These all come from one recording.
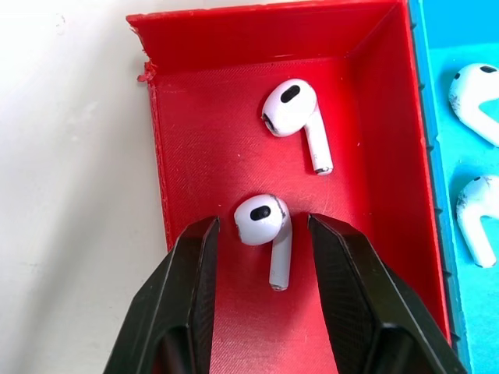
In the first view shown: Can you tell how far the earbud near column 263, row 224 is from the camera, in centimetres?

around 10.0 cm

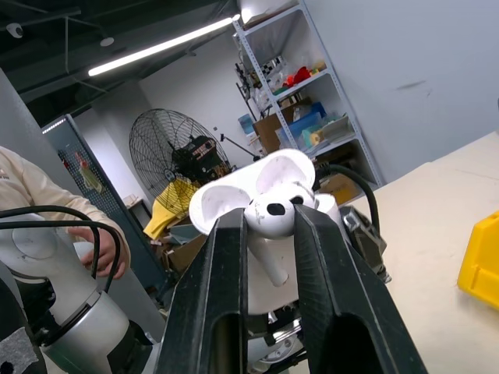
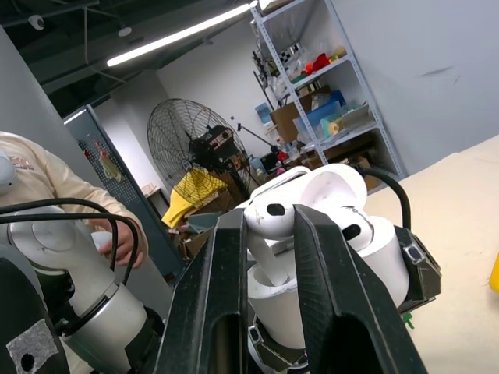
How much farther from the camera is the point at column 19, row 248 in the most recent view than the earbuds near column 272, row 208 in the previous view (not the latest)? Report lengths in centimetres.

11.6 cm

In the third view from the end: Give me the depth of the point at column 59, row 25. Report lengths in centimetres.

around 11.2 cm

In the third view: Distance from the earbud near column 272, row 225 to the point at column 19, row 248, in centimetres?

around 20.7 cm

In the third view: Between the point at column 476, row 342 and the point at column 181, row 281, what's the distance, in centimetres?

around 33.9 cm

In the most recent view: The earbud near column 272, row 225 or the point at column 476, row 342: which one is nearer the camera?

the earbud near column 272, row 225

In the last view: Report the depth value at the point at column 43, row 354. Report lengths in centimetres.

around 16.5 cm

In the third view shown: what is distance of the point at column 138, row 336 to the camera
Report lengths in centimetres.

around 27.0 cm

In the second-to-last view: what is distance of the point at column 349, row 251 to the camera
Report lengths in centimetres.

around 7.2 cm

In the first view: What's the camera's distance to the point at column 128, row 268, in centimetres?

around 11.1 cm

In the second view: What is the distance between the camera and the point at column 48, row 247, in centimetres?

around 24.1 cm

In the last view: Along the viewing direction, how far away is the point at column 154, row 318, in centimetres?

around 30.6 cm

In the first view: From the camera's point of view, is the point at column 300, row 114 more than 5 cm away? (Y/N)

Y

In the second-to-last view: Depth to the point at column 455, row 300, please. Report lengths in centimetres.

around 33.4 cm

